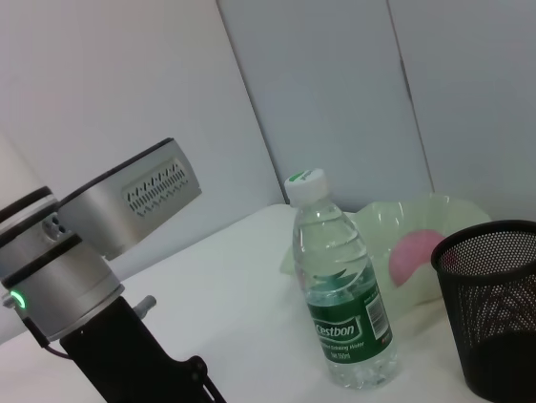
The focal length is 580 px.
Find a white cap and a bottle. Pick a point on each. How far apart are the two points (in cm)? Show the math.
White cap: at (306, 186), depth: about 41.7 cm
Bottle: at (334, 267), depth: about 43.5 cm
Difference across the image: about 6.3 cm
Depth difference = 43.5 - 41.7 = 1.8 cm
Distance = sqrt(difference across the image^2 + depth difference^2) = sqrt(6.3^2 + 1.8^2) = 6.6 cm
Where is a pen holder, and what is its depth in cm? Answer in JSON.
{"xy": [520, 276], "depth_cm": 36.3}
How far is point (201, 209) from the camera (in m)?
0.976
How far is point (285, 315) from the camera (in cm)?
62.8
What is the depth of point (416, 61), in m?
0.653
